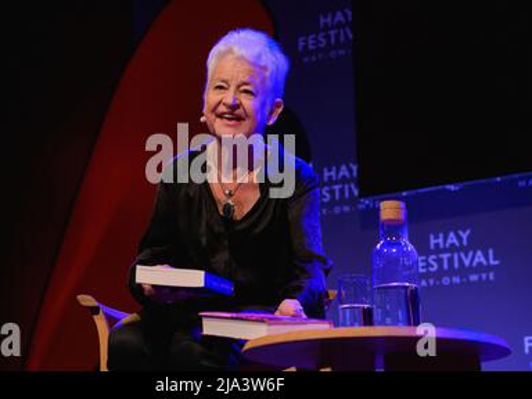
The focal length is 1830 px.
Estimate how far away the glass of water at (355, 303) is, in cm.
532.8
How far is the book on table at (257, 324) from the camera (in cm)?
482.0
